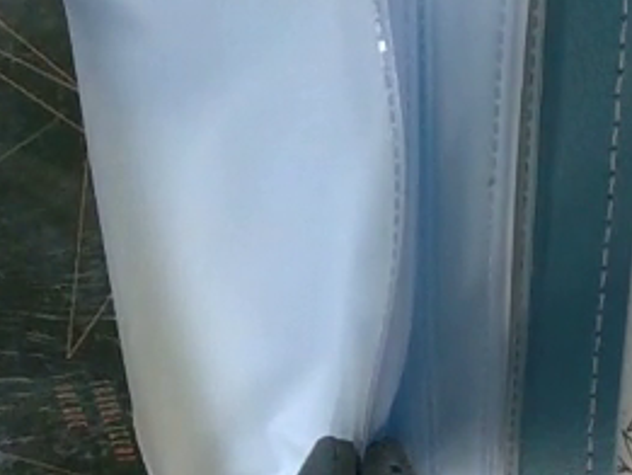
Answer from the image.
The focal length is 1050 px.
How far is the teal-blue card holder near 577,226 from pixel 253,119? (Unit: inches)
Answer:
About 1.7 in apart.
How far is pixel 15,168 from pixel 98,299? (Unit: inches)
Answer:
About 0.8 in apart.
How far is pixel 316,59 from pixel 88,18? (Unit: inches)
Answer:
About 1.2 in apart.
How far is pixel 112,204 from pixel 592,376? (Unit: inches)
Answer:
About 2.7 in apart.
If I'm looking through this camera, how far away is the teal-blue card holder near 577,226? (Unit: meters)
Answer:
Looks like 0.131 m.
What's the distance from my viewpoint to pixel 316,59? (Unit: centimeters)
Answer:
Looks like 12.9 cm.
